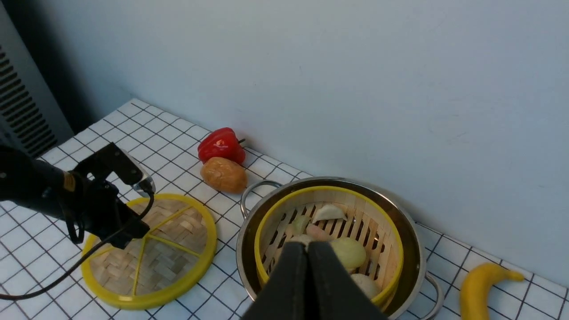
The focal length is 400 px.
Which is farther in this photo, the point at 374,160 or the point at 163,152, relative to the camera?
the point at 163,152

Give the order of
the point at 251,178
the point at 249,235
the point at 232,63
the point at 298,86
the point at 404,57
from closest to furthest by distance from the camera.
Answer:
the point at 404,57 → the point at 249,235 → the point at 298,86 → the point at 232,63 → the point at 251,178

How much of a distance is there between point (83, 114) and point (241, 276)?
37.93 inches

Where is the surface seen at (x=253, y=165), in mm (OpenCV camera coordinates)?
(-82, -4, 835)

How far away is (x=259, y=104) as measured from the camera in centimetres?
76.7

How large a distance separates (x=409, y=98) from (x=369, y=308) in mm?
535

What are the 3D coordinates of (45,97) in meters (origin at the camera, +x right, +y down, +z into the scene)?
(-0.720, -0.205, 1.178)

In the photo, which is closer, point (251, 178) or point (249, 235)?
point (249, 235)

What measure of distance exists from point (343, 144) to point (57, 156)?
24.06 inches

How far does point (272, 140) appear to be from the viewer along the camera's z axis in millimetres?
814

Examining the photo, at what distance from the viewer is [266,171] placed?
822 millimetres

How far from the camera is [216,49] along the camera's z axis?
0.74 meters

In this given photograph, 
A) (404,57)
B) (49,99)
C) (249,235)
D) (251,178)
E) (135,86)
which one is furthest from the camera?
(49,99)

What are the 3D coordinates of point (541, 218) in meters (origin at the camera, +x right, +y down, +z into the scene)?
(0.353, 0.073, 0.576)

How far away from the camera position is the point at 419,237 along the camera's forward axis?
0.61 metres

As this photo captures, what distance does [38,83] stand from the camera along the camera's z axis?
1.14 meters

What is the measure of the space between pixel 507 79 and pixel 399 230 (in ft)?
0.86

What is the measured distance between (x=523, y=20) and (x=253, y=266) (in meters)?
0.46

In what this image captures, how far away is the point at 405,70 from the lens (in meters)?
0.55

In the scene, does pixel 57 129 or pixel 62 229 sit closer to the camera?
pixel 62 229

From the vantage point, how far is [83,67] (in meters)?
1.09

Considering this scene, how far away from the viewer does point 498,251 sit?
65.7 centimetres

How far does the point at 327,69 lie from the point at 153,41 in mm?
414
